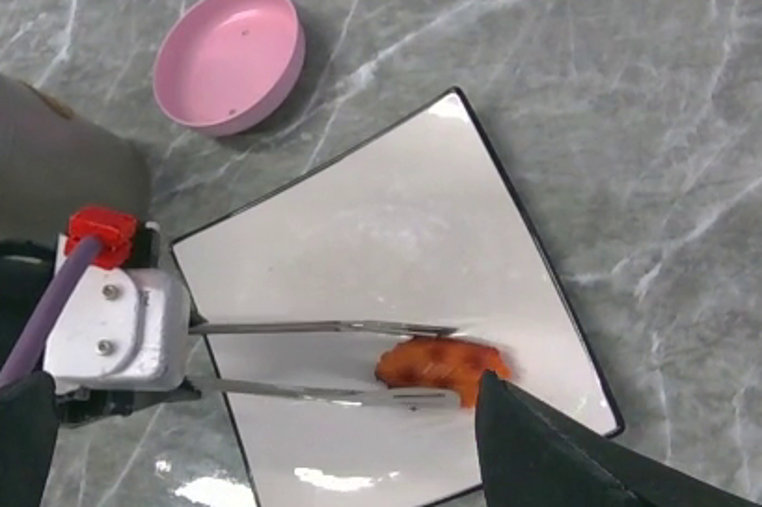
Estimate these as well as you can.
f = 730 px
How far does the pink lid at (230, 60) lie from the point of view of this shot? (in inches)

20.4 inches

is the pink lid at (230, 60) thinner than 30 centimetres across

yep

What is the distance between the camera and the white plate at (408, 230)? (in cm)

44.0 centimetres

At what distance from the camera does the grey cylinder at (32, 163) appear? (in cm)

43.5 centimetres

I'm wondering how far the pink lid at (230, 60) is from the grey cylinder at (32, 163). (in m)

0.165 metres

